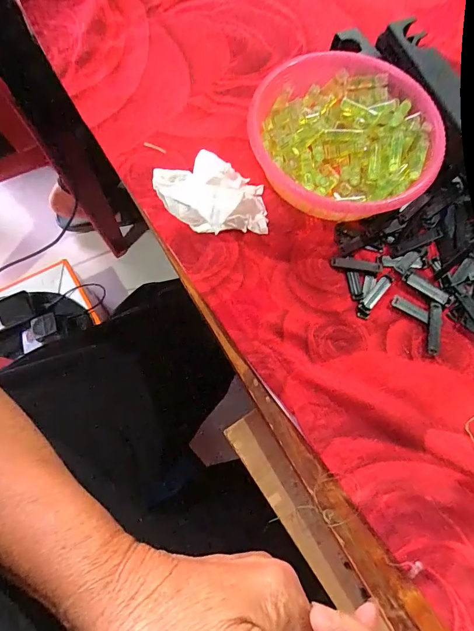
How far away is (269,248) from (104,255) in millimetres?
625

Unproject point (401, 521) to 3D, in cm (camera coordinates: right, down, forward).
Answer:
(12.2, 15.2, 27.5)

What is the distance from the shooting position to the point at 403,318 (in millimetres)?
327

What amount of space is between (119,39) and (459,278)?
416mm

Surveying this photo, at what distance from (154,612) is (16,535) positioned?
0.240 feet

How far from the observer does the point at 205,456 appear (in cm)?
47.1

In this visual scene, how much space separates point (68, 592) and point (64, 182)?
723 mm

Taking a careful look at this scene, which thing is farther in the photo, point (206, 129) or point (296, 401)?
point (206, 129)

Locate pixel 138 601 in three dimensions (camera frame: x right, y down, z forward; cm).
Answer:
(-4.3, 12.4, 16.2)

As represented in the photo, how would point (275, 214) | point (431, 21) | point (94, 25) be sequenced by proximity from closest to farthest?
1. point (275, 214)
2. point (94, 25)
3. point (431, 21)

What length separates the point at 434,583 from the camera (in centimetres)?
26.5

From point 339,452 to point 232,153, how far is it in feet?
0.949

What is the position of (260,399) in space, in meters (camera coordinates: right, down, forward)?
(0.019, 0.069, 0.303)

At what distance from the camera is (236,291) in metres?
0.324

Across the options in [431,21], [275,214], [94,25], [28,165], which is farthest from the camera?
[28,165]

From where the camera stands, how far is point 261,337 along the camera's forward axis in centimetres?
31.2

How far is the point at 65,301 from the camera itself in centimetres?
67.4

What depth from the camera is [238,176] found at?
33.8 cm

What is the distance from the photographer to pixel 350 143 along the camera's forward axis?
0.356 meters

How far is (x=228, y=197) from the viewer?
29.4 centimetres

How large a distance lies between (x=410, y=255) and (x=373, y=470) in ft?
0.626

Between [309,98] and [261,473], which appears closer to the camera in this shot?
[261,473]

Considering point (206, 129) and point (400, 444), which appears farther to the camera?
point (206, 129)
